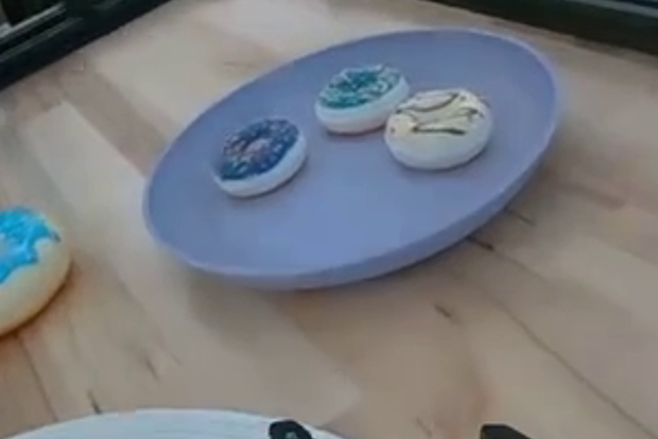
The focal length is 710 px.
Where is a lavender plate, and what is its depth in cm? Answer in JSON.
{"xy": [365, 214], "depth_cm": 32.2}
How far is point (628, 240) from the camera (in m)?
0.27
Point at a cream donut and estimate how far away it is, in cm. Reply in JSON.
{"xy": [439, 124], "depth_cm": 32.4}
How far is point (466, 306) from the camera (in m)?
0.27
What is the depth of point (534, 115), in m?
0.32
